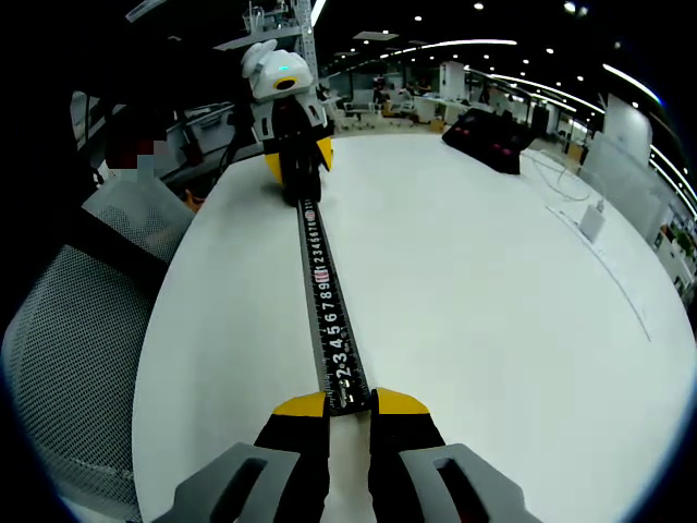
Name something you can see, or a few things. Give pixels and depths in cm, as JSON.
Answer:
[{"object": "blade", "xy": [323, 305], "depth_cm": 16.1}]

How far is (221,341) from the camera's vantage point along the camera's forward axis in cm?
15.2

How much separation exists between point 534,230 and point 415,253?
18.5cm

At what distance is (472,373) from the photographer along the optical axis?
0.126 meters

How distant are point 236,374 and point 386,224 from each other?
195 mm

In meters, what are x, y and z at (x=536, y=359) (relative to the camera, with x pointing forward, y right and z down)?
(0.123, 0.137, 0.060)

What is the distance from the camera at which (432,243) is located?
0.213m

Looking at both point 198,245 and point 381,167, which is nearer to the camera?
point 198,245

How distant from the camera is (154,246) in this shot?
0.232m

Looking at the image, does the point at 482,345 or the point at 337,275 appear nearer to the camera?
the point at 482,345

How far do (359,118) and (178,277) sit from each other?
432.7cm

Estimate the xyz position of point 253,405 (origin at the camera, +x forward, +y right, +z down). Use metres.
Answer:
(0.119, -0.062, 0.080)

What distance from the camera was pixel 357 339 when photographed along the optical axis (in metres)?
0.150

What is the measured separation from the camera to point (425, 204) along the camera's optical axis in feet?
0.862

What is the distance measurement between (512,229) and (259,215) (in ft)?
1.045

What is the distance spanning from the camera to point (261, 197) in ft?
1.023

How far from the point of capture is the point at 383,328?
15.4 cm

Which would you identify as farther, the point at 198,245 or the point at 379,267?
the point at 198,245
